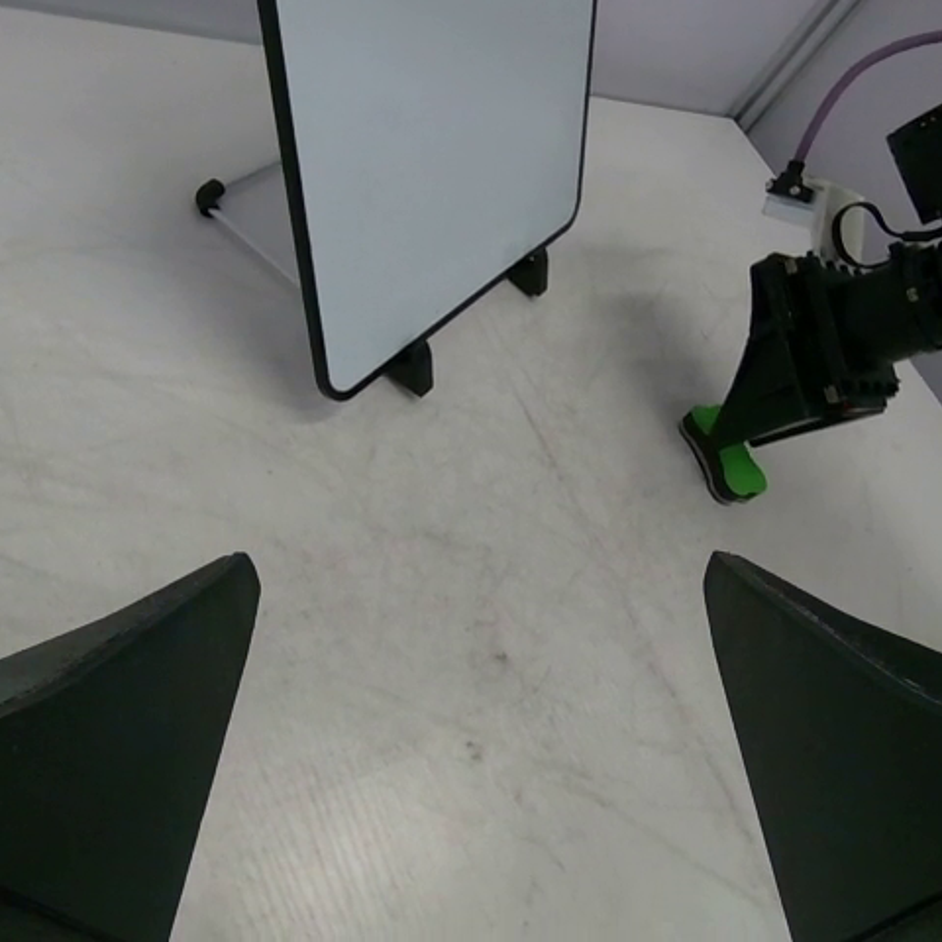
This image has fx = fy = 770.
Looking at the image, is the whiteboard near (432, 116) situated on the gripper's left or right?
left
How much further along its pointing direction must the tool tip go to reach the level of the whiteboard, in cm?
29.9 cm
